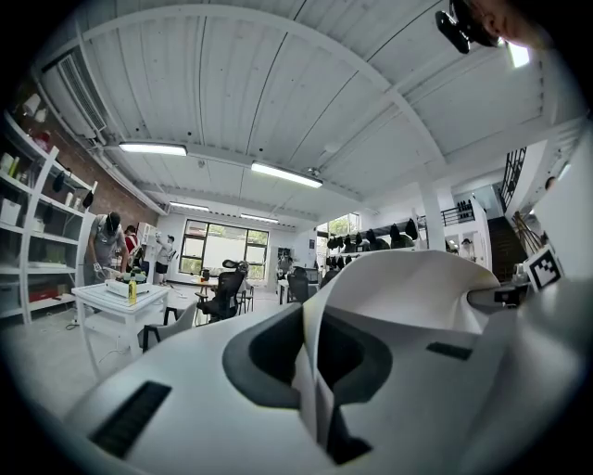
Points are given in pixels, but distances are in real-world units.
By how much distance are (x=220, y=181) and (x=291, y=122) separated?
2.175 meters

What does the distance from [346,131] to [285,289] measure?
3.002 metres

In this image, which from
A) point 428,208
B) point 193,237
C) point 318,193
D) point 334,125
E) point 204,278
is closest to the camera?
point 334,125

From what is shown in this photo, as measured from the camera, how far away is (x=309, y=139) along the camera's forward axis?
1767 millimetres

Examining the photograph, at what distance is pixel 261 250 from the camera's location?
512.1cm

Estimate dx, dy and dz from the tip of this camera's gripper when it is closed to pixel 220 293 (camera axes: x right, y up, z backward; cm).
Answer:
(-107.1, -73.1, -155.9)

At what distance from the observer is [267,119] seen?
144.8cm

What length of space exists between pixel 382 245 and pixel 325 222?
248.8 centimetres

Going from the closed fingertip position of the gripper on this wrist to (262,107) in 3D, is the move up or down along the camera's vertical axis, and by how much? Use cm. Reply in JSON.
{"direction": "up", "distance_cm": 157.1}

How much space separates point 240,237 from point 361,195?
4202 mm

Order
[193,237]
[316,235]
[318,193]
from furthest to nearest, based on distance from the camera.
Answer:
1. [316,235]
2. [193,237]
3. [318,193]

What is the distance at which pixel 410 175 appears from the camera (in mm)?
2053

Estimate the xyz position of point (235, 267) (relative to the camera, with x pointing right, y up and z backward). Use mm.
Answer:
(-922, -462, -1892)

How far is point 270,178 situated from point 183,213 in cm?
392.7

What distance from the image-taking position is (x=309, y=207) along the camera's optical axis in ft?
13.599

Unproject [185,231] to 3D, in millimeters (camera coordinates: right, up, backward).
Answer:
(-4110, 152, -4238)

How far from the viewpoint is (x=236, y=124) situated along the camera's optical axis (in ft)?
4.900

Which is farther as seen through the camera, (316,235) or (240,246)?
(316,235)

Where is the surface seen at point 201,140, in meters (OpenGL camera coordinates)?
(-1.530, 1.486, -1.667)

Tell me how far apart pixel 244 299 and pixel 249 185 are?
8.069ft

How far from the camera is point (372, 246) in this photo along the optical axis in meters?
2.277

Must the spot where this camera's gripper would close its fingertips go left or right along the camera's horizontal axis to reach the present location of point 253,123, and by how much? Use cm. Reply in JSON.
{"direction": "left", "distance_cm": 61.6}

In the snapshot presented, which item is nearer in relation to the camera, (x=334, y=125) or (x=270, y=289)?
(x=334, y=125)

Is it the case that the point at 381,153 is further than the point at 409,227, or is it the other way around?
the point at 381,153

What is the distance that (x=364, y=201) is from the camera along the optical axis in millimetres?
3032

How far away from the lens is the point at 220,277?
5.326 feet

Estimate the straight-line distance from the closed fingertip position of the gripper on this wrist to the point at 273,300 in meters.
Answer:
4.395
